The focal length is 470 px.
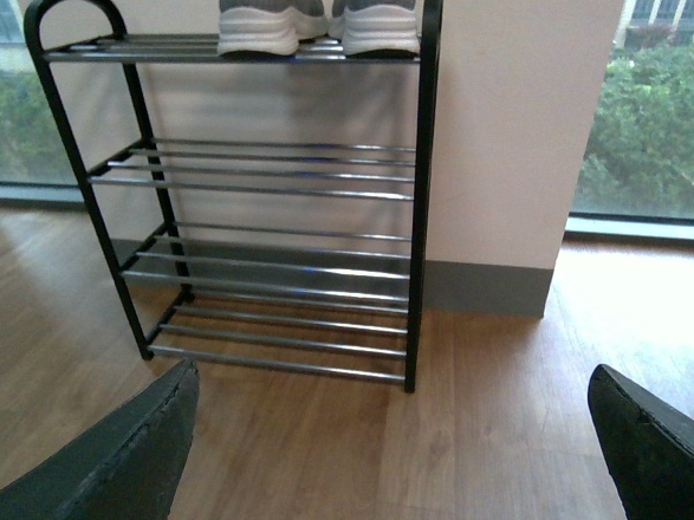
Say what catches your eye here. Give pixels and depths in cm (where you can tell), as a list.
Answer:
- white wall (510, 123)
- grey shoe (261, 15): 50.2 cm

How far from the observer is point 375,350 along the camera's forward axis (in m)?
0.845

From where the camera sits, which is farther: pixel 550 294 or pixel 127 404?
pixel 550 294

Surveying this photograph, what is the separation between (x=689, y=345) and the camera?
2.835 ft

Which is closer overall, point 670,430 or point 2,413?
point 670,430

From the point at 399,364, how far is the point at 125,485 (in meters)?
0.796

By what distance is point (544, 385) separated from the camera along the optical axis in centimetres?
78.4

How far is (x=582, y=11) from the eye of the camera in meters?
0.634

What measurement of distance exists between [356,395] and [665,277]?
79.4 cm

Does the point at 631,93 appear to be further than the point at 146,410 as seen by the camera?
Yes

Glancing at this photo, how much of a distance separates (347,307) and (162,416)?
0.858 m

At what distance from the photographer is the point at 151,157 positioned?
0.855m

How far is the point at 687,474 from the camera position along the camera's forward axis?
0.071 meters

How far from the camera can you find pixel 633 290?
1.019 m

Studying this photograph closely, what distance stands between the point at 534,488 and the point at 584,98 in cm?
56.9

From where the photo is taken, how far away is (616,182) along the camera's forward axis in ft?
3.904

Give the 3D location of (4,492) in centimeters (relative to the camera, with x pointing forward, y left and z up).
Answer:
(6.2, 4.5, -3.1)

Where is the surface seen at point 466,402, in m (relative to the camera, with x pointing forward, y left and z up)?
(0.759, -0.195, -0.233)
